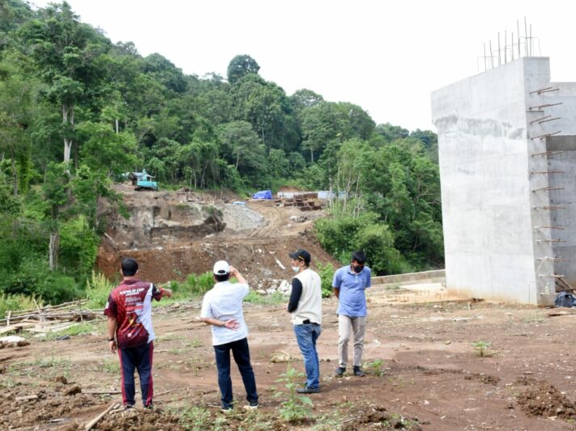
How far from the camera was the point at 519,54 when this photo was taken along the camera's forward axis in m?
16.0

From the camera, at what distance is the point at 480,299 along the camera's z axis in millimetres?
17272

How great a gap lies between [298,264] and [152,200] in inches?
1156

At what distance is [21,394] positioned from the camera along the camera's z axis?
24.5 ft

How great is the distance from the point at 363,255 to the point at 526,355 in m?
3.60

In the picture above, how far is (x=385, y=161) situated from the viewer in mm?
42547

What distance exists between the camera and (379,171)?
4189 cm

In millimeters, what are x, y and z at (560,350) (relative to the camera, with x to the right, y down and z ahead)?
(4441, 2207, 9380)

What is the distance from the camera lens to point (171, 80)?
66.4 meters

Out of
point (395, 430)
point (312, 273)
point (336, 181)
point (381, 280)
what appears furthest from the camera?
point (336, 181)

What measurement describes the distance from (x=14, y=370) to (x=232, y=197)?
4183 cm

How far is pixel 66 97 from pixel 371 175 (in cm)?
2179

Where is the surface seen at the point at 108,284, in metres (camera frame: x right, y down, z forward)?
(-7.79, 3.00, 24.89)

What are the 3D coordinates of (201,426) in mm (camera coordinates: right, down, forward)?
(-854, 2084, 5643)

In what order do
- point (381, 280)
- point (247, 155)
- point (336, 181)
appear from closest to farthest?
point (381, 280)
point (336, 181)
point (247, 155)

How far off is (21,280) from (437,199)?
107 feet

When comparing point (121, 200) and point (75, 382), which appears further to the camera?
point (121, 200)

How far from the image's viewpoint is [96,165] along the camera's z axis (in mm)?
27364

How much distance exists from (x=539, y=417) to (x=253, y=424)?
2.87 m

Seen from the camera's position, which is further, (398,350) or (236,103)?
(236,103)

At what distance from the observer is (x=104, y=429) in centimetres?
537

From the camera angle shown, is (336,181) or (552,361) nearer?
(552,361)

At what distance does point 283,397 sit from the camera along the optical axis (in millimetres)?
6699
